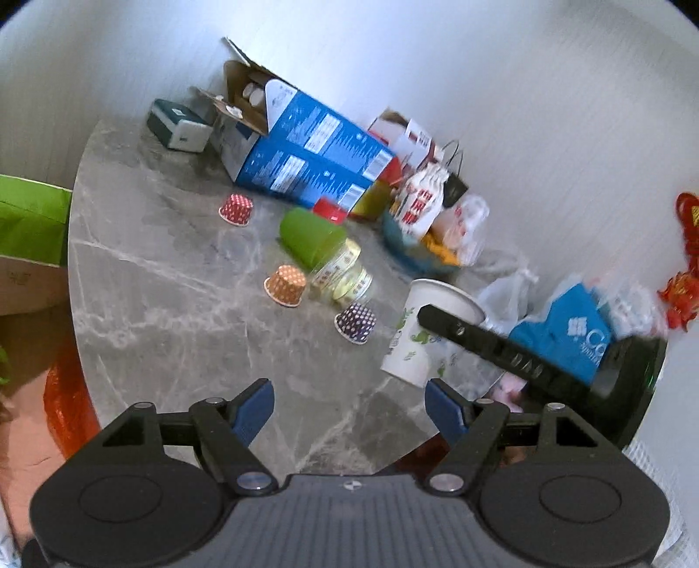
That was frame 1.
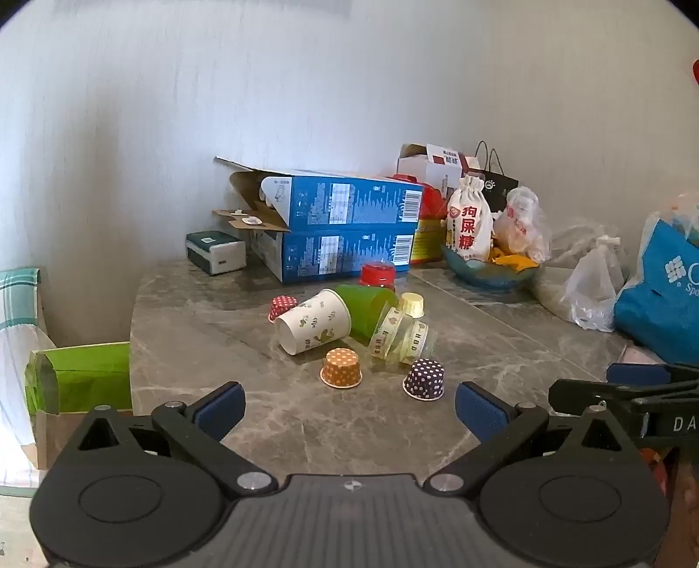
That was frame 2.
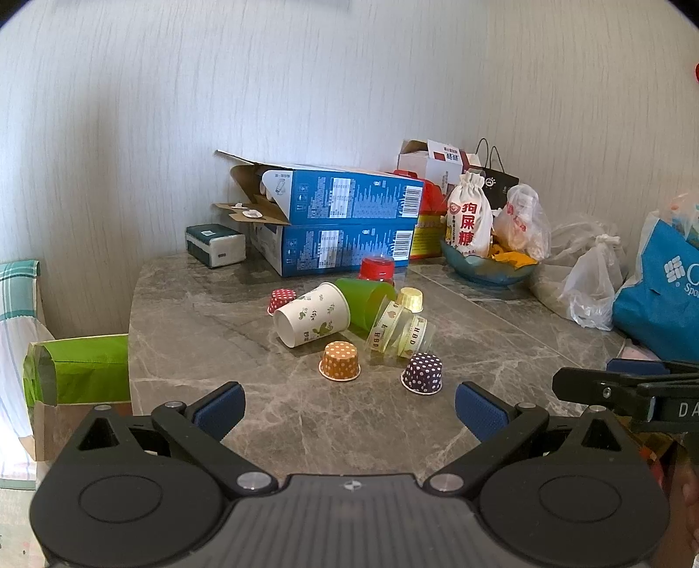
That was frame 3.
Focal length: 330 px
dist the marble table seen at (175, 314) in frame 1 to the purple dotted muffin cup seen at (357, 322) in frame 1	21.4 cm
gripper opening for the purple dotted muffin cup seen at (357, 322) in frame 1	4.6 cm
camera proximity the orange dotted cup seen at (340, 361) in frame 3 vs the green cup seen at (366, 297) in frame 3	the orange dotted cup
